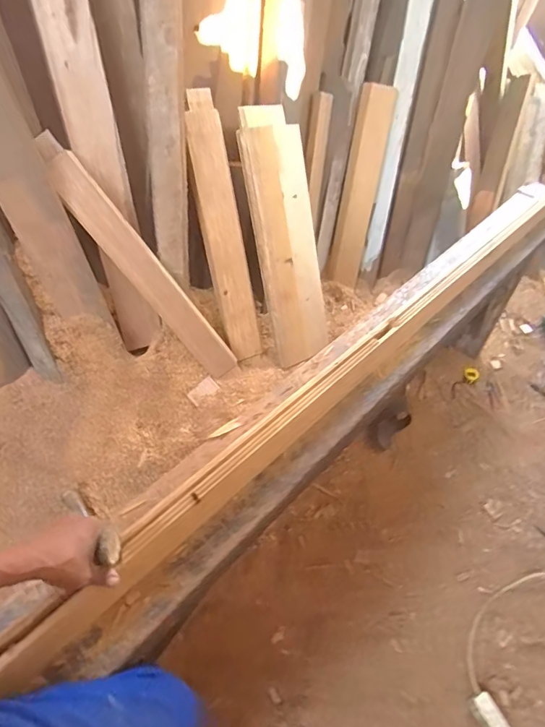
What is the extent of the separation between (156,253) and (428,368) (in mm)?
1155

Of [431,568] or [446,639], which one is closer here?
[446,639]

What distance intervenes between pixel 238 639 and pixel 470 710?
608mm

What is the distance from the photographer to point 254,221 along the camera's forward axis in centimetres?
120.2

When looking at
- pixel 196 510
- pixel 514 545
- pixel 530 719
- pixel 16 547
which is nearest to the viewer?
pixel 16 547

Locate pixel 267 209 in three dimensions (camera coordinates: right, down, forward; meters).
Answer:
(-0.015, -0.416, 1.223)

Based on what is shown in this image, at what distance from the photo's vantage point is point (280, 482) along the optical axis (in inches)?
31.64

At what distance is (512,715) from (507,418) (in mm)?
941

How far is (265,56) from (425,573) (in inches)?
59.85

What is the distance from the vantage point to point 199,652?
1.19 m

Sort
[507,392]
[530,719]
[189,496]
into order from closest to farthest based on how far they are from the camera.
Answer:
[189,496] < [530,719] < [507,392]

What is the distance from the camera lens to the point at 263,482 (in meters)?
0.80

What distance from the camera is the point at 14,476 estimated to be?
115.2cm

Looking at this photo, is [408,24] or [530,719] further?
[408,24]

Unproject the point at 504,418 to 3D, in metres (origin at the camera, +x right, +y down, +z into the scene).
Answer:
(0.883, 0.210, 1.716)

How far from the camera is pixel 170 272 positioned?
1.19 meters

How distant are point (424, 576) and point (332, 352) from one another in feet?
2.60

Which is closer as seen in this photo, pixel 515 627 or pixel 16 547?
pixel 16 547

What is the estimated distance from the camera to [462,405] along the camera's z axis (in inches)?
68.10

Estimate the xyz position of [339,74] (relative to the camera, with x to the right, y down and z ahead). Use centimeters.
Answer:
(21.7, -93.9, 146.5)

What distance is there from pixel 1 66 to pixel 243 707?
1.57 metres

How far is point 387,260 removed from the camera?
1961 mm

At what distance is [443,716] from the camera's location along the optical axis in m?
1.12
